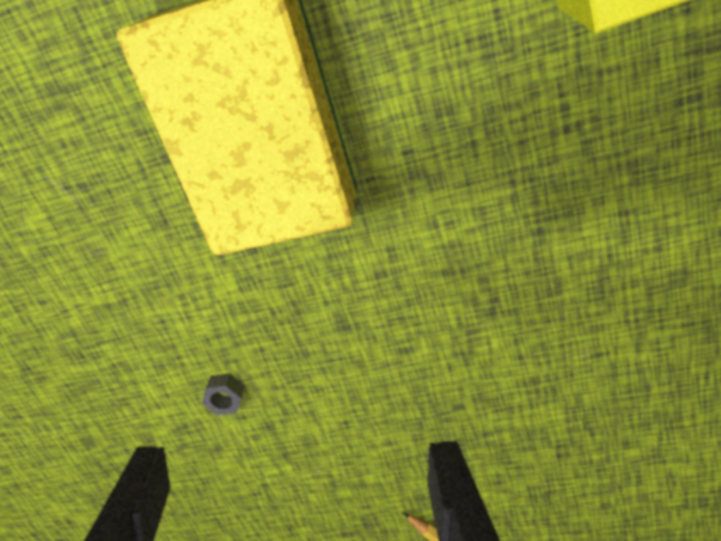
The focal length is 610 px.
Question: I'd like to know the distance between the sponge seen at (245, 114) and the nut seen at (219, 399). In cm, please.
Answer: around 17.5 centimetres

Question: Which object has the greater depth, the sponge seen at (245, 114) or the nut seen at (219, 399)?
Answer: the nut

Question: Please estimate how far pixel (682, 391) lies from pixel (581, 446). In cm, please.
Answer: around 5.9 centimetres

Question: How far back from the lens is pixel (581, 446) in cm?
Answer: around 33.5 centimetres

